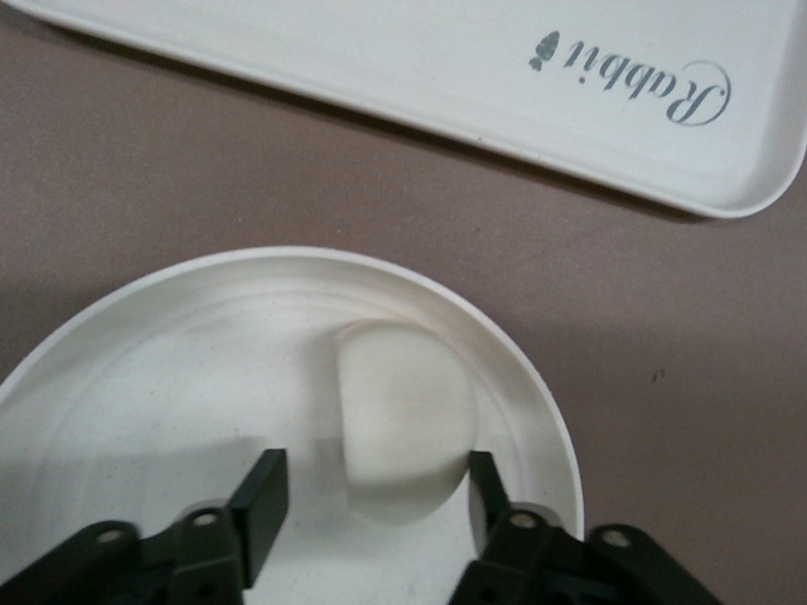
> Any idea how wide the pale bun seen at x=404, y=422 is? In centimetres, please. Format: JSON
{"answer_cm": 4.0}
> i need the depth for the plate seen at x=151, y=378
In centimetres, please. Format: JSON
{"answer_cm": 16.1}
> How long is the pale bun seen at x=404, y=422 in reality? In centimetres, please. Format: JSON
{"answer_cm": 5.8}
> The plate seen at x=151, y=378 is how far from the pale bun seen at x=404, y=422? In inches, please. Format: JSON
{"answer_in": 3.4}
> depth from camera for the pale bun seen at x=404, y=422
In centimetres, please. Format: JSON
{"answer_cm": 14.2}
